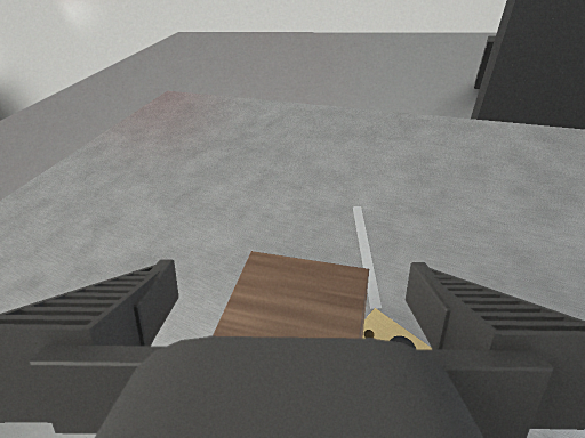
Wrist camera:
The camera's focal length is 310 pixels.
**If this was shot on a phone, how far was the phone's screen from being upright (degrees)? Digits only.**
45

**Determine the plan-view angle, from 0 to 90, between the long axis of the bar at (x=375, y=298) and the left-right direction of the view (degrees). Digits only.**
89

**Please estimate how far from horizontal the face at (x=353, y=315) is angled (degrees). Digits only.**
0

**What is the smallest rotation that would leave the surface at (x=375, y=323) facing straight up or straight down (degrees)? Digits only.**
0

